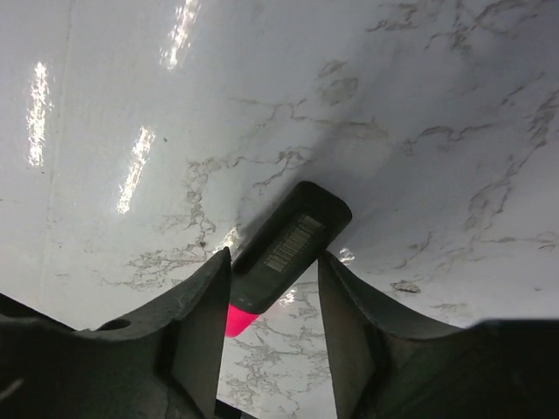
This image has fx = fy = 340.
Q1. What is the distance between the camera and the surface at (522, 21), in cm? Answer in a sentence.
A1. Relative to the camera, the surface at (522, 21) sits at a depth of 8.2 centimetres.

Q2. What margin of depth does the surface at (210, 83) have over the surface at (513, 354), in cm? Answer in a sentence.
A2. How much farther the surface at (210, 83) is than the surface at (513, 354) from the camera: 7.8 centimetres.

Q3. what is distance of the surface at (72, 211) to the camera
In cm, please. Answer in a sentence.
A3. The depth of the surface at (72, 211) is 17.3 centimetres.

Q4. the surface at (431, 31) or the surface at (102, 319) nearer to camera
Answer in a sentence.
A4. The surface at (431, 31) and the surface at (102, 319) differ in depth, and the closer of them is the surface at (431, 31).

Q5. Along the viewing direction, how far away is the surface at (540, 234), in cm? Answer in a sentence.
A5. From the lens, the surface at (540, 234) is about 11.8 centimetres away.

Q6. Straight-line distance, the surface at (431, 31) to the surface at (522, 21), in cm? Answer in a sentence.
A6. The segment joining the surface at (431, 31) and the surface at (522, 21) has a length of 2.0 centimetres.

